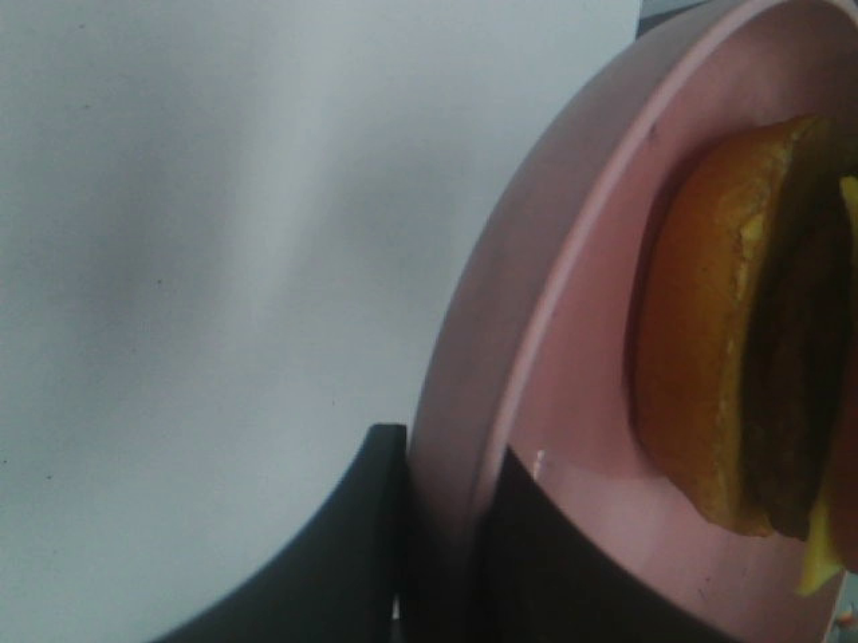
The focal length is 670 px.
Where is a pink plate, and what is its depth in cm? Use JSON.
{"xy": [582, 221], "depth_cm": 8.7}
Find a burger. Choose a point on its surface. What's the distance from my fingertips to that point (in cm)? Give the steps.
Where the fingertips would meet: at (429, 468), depth: about 12.0 cm
Burger: at (746, 375), depth: about 15.3 cm
Ahead = object depth - fingertip depth = 15.3 - 12.0 = 3.3 cm
Right of the fingertips: about 7.2 cm
Down from the fingertips: about -1.3 cm
Straight-line distance = sqrt(ahead^2 + right^2 + down^2) = sqrt(3.3^2 + 7.2^2 + (-1.3)^2) = 8.0 cm
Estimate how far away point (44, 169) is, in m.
0.203
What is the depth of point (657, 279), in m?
0.160
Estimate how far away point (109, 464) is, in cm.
21.9
